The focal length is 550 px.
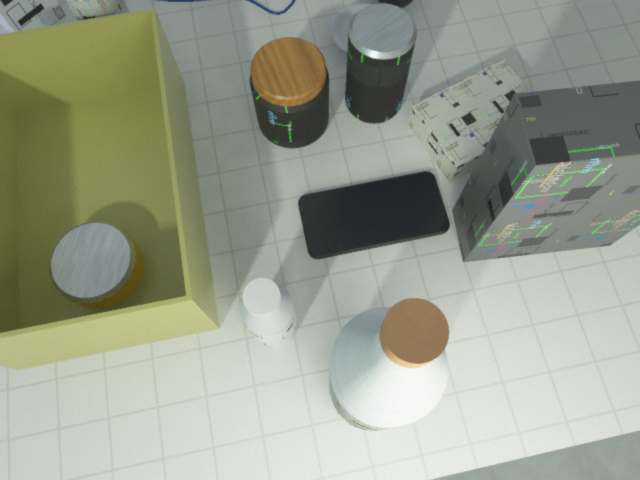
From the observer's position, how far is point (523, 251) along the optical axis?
0.561 m

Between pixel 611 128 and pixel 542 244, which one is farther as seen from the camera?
pixel 542 244

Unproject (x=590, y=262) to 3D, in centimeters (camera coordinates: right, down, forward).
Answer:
(28.0, 2.3, 57.3)

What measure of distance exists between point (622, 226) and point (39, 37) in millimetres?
591

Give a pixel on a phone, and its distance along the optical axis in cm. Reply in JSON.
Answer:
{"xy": [372, 214], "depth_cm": 58.6}

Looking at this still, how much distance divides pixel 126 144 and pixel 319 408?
35.9 cm

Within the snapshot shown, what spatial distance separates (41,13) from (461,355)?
621 millimetres

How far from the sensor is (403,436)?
0.517 meters

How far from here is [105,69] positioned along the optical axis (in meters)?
0.602

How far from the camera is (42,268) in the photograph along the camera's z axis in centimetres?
57.5

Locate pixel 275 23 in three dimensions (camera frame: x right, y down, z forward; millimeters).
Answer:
(-55, -268, 684)

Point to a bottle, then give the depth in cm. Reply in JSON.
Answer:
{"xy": [389, 365], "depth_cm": 27.5}

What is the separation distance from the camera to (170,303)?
440 mm

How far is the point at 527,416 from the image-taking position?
52.2 centimetres

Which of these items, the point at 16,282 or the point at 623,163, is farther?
the point at 16,282

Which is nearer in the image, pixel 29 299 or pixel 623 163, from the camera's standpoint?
pixel 623 163

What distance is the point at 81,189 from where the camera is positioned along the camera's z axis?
60.6cm

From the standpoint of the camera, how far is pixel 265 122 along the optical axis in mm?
585

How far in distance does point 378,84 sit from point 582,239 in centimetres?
25.4
